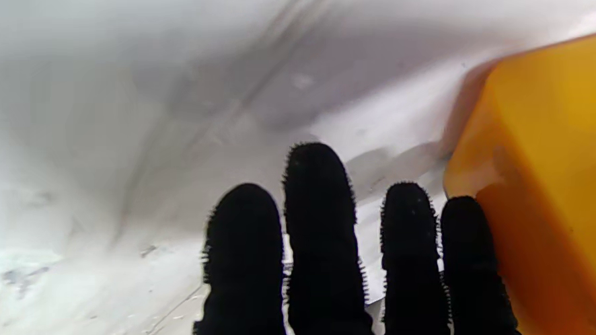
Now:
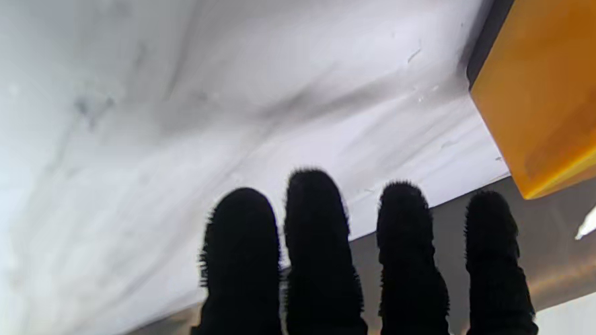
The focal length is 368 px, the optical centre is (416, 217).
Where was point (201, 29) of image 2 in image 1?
[140, 199]
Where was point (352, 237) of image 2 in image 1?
hidden
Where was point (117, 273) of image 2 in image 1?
out of view
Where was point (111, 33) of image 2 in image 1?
[37, 217]
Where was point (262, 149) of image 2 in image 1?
hidden
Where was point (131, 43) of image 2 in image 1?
[62, 220]
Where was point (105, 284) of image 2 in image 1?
out of view
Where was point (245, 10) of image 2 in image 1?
[188, 179]
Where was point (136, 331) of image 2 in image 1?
out of view
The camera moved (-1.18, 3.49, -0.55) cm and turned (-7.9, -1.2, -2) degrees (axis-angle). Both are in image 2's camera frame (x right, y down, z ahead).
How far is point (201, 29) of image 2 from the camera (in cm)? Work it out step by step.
In image 1: (140, 199)
Lens distortion: small
With the camera's turn undone = (140, 199) rotated by (7.9, 1.2, 2) degrees = (149, 139)
Shift in y = 139 - 29 = 110 px
Pixels from centre = 139 - 217 = -78 px
Depth = (focal length * move down - pixels from centre * move ahead) / shift = (368 * 3.49 - (-78) * (-0.55)) / 110 = (1284.32 - 42.9) / 110 = 1241.42 / 110 = 11.3 cm
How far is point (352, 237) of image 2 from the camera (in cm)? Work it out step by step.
In image 1: hidden, so can't triangulate
Depth by eye ≈ 51.4 cm
